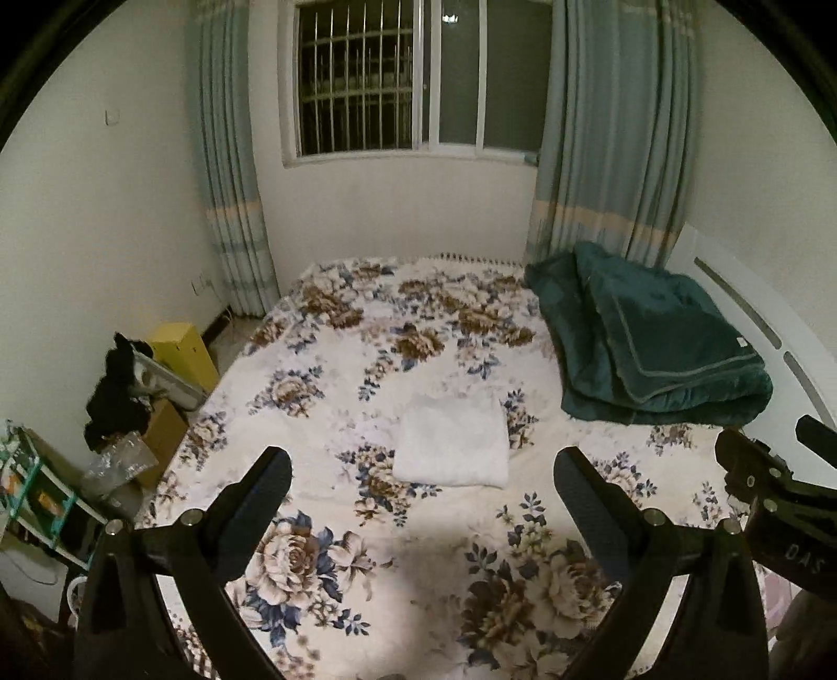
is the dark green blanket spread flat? No, it's folded up in a pile.
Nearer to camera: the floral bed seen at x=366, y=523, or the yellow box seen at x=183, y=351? floral bed
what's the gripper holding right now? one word nothing
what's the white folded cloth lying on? a bed with a floral cover
